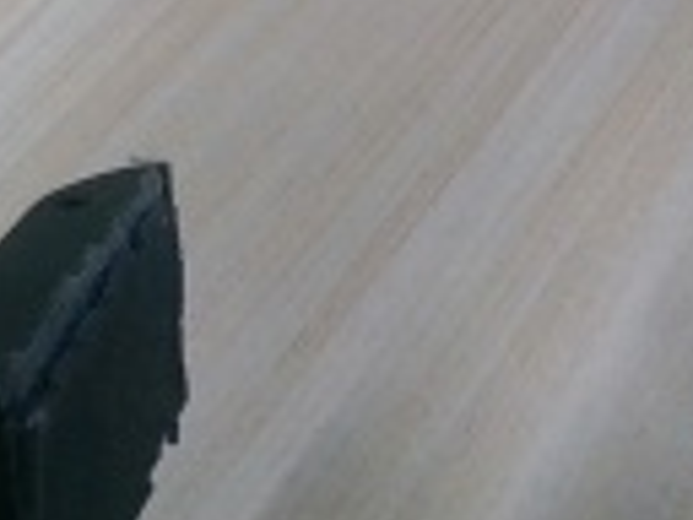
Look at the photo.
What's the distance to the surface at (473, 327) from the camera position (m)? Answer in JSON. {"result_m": 0.14}
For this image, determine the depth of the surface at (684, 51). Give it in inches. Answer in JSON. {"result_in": 6}
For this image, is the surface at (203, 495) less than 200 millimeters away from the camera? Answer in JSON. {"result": true}
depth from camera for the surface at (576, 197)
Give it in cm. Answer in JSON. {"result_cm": 15}
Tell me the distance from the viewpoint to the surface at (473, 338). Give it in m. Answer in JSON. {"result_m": 0.14}
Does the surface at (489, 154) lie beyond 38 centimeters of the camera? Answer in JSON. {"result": false}
